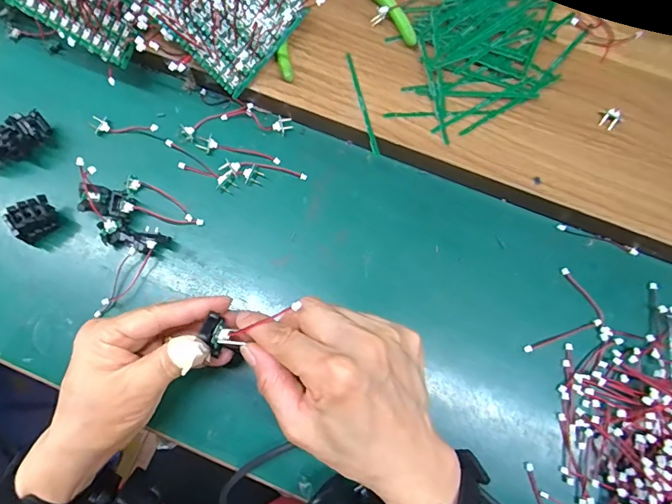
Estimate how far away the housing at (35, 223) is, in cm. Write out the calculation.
Edge pixels: (15, 236), (54, 207)
Real size ≈ 3.7 cm
Size in the image = √((54 − 15)² + (236 − 207)²) = 49 px
Focal length ≈ 440 px
Distance from the camera = focal length × real size ÷ size in the image = 440 × 3.7 ÷ 49 = 33.2 cm
